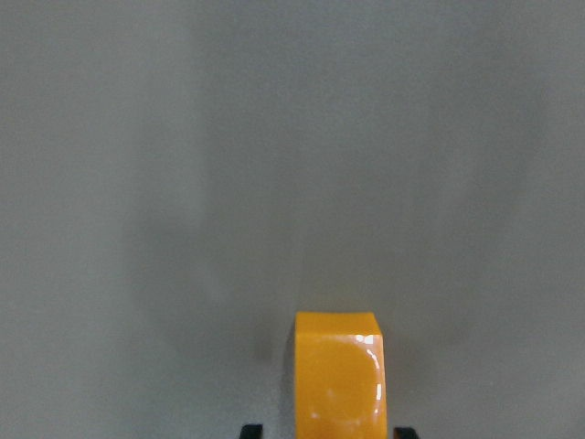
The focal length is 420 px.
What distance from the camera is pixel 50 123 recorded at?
15.6cm

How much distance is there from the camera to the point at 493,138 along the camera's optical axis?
15.5 cm

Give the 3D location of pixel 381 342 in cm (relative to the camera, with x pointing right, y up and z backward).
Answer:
(3.0, -4.2, -14.2)

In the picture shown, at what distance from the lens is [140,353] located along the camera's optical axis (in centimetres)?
17.2

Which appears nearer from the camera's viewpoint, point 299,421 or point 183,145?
point 299,421

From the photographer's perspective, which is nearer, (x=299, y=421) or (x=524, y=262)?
(x=299, y=421)

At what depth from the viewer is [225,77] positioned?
5.98 inches

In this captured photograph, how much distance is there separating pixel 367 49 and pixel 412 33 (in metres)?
0.02

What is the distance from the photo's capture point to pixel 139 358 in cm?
17.3

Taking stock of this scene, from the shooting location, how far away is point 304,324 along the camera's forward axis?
15.2 cm

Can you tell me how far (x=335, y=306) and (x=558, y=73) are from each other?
0.12 metres

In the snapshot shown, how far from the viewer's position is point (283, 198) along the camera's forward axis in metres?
0.16

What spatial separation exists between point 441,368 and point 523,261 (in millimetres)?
54

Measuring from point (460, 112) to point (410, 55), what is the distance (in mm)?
27

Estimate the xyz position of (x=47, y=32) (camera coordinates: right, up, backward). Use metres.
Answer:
(-0.088, 0.066, -0.150)

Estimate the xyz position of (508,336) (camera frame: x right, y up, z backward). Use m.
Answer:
(0.086, -0.047, -0.169)

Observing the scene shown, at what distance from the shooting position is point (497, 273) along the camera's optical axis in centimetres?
16.4

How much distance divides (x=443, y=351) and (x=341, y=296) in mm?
48

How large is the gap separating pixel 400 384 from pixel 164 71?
152 millimetres

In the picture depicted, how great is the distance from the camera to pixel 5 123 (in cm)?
15.6
